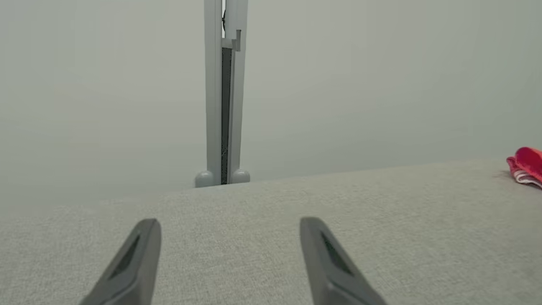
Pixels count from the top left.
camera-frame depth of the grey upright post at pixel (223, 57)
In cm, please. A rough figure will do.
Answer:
64 cm
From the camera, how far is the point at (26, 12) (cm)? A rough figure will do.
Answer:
50 cm
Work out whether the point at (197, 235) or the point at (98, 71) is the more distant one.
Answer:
The point at (98, 71)
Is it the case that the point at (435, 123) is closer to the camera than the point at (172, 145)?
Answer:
Nope
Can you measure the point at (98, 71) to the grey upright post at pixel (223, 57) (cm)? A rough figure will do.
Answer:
21 cm
